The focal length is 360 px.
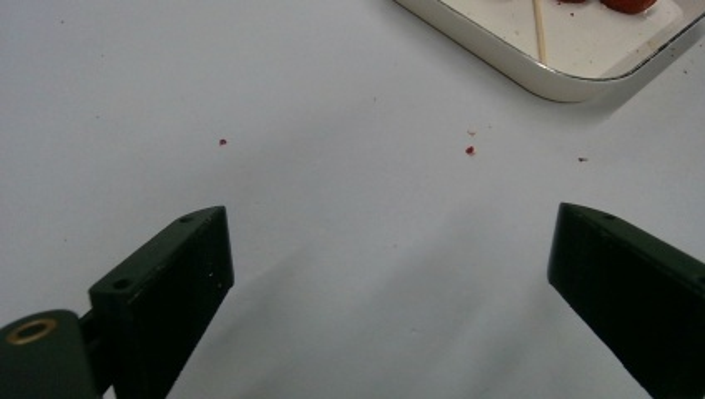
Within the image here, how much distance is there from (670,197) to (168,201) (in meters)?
0.19

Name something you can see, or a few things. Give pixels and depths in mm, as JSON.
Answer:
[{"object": "tray", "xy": [532, 78], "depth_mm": 160}]

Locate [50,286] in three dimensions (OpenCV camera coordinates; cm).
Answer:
(-9.7, 2.8, 11.5)

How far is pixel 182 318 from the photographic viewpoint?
2.80 inches

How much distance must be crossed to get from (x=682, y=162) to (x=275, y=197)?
0.558ft

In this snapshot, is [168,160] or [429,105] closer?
[168,160]

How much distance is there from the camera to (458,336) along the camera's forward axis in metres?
0.11

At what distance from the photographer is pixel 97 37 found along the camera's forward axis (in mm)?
180

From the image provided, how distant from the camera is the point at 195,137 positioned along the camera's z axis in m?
0.15

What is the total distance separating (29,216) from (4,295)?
0.093ft

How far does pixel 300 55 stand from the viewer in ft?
0.59

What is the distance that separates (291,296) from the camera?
0.380 ft

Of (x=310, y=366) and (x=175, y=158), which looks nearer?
(x=310, y=366)

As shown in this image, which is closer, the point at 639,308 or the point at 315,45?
the point at 639,308

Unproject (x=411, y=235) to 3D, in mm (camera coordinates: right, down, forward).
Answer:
(21, 13, 129)

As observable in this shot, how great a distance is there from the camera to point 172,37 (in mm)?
183

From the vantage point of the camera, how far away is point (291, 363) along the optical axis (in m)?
0.11

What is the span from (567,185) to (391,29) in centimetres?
11.9
